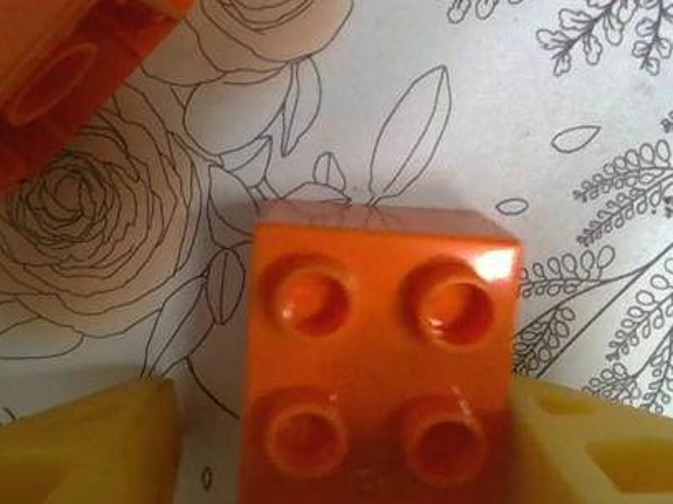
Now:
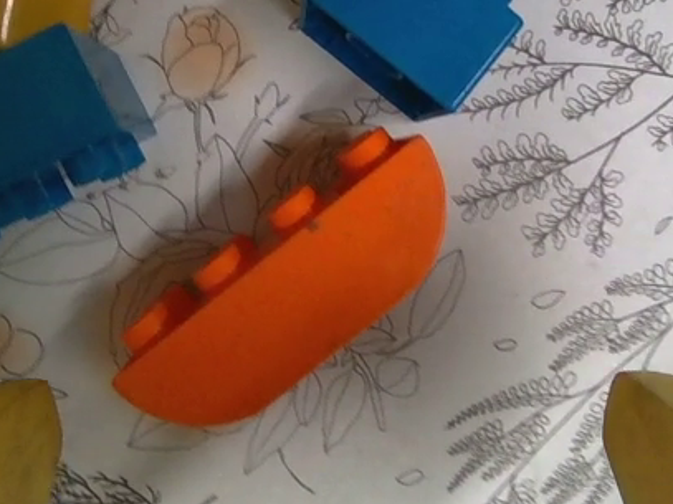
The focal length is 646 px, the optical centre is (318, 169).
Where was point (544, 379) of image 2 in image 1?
[570, 256]
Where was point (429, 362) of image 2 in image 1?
hidden
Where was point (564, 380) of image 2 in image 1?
[598, 258]
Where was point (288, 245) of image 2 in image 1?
moved
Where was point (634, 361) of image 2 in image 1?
out of view
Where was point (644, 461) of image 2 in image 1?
on the gripper
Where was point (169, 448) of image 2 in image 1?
[32, 358]
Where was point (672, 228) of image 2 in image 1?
out of view
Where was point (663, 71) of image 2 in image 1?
out of view
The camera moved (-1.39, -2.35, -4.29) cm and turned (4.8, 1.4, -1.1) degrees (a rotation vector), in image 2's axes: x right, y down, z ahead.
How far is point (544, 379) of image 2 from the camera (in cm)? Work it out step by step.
In image 1: (570, 256)
Lens distortion: small
Without the rotation = (570, 256) rotated by (-4.8, -1.4, 1.1) degrees = (553, 316)
Shift in y = 316 − 379 = -63 px
Pixels from centre = 316 − 169 = 147 px
Depth = (focal length × move down − pixels from centre × move ahead) / shift = (646 × (-2.35) − 147 × (-4.29)) / (-63) = (-1518.1 − (-630.63)) / (-63) = -887.47 / (-63) = 14.1 cm
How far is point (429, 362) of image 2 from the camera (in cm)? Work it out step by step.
In image 1: hidden, so can't triangulate
Estimated depth ≈ 13.5 cm
